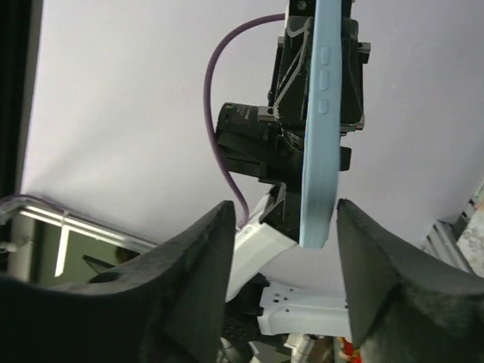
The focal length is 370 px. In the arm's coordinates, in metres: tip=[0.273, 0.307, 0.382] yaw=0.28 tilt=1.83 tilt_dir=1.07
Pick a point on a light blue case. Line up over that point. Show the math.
Light blue case: pixel (320, 174)
Going straight down, the gripper lands at: (307, 214)
Error right in the image ≈ 0.018 m
Error up in the image ≈ -0.014 m, ignoring height (the point only appears above the landing spot because of the viewpoint)
Image right, in the arm's axes = (cos(yaw), sin(yaw)) = (cos(0.28), sin(0.28)) = (0.961, 0.276)
Image up, in the arm's axes = (-sin(yaw), cos(yaw)) = (-0.276, 0.961)
Move = error right · image right + error up · image up = 0.018 · (0.961, 0.276) + (-0.014) · (-0.276, 0.961) = (0.021, -0.008) m
Goal = tip + move = (0.273, 0.307) + (0.021, -0.008) = (0.294, 0.299) m
Distance to move = √(0.021² + (-0.008)²) = 0.022 m
Lined up already (within 0.02 m)? 0.022 ≥ 0.02, so no
